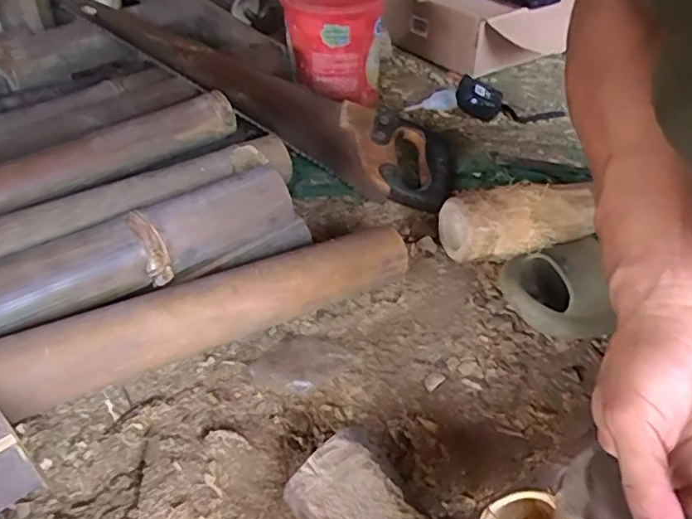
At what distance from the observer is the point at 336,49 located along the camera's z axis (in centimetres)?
77.0

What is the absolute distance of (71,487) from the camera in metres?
0.425

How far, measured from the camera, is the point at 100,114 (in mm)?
644

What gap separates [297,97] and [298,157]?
0.092 m

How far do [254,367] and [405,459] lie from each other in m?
0.152

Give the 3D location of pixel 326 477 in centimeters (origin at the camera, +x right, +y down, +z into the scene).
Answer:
(-1.3, 14.9, 40.0)

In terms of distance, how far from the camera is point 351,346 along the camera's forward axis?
534 millimetres

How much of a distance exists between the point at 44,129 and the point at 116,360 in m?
0.332

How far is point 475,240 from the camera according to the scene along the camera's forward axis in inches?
22.67

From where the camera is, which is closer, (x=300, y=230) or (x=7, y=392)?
(x=7, y=392)

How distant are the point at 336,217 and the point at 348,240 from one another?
125 mm

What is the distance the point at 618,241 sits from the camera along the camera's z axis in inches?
12.09

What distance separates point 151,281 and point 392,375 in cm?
21.9

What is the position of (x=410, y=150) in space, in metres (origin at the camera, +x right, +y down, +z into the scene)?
(0.082, -0.137, 0.717)

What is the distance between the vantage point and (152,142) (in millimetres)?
567

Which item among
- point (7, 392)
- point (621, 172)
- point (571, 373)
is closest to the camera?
point (621, 172)

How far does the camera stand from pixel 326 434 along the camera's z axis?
474mm

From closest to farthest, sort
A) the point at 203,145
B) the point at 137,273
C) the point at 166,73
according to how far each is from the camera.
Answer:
the point at 137,273, the point at 203,145, the point at 166,73

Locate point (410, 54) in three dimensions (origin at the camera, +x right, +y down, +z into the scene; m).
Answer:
(0.116, -0.367, 1.012)

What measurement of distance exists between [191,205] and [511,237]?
1.030 feet

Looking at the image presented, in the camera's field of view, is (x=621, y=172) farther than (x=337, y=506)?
No

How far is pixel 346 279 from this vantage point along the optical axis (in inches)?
20.61

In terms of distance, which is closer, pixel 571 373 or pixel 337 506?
pixel 337 506
